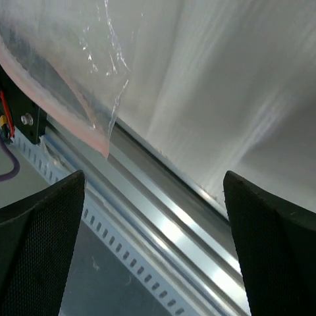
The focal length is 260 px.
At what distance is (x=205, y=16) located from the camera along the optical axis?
14.1 cm

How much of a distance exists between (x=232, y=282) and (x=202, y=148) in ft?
0.396

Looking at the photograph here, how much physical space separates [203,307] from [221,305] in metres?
0.025

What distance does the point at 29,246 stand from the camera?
0.269ft

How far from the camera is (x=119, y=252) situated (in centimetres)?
30.0

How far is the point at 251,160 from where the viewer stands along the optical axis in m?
0.160

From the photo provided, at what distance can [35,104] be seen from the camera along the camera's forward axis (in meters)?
0.277

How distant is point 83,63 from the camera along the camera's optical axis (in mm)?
221

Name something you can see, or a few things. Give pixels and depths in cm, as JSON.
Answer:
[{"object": "metal rail", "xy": [158, 217], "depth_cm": 23.7}]

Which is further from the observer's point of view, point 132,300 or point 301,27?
point 132,300

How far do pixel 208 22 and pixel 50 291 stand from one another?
0.156 m

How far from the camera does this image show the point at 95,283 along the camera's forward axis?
36.9cm

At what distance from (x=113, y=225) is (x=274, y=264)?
0.226 m

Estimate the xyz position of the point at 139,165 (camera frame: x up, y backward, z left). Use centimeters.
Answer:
(-0.4, -22.3, 1.5)

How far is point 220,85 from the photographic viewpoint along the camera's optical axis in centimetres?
15.3

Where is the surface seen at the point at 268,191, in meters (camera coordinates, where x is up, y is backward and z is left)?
(-0.021, -0.161, -0.072)

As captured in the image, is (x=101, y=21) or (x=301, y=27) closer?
(x=301, y=27)

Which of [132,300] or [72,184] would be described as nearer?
[72,184]
